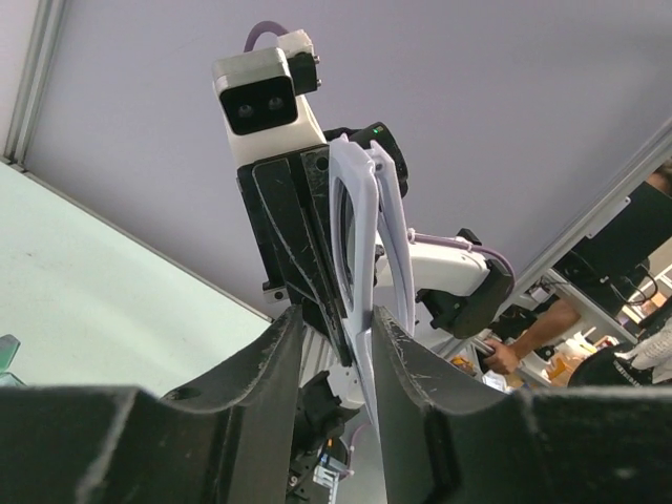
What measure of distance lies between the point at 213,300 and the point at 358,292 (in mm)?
769

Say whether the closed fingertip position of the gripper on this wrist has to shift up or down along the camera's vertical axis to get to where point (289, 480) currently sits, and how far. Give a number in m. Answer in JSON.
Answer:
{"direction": "down", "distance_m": 0.328}

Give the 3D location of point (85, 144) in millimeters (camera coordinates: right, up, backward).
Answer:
(-536, 234, -857)

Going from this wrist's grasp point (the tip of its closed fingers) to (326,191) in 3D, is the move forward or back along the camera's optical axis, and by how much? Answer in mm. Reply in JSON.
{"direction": "forward", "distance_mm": 95}

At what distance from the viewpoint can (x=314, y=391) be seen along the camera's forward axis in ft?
2.094

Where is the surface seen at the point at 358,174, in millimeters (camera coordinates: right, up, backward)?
(6, 24, -123)

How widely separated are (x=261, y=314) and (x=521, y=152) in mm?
630

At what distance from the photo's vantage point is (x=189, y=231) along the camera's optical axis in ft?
3.000

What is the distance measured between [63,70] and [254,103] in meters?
0.793

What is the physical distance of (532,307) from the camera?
1177 mm

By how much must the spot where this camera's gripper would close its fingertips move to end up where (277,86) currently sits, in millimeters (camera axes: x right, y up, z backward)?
(-33, 114, -84)

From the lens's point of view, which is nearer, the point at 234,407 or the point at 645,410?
the point at 645,410

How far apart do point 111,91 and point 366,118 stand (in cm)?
50.8

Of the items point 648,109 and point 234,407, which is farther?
point 648,109

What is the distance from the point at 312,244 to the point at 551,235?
0.742 m

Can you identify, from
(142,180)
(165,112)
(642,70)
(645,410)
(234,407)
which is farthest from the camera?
(142,180)

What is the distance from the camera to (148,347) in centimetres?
68.1

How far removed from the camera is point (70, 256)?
2.397 ft

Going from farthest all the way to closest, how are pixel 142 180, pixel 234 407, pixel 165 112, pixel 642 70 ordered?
pixel 142 180 > pixel 165 112 > pixel 642 70 > pixel 234 407

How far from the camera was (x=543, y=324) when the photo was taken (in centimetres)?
138.4

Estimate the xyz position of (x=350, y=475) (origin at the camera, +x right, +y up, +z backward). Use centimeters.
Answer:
(1.8, -38.0, -70.5)

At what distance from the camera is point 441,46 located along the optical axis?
70.8cm

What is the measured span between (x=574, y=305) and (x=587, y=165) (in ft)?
1.540

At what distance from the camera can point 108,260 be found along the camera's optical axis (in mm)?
774

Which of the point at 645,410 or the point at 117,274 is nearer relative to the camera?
the point at 645,410

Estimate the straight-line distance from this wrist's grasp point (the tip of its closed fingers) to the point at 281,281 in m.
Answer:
0.132

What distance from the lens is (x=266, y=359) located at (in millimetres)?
92
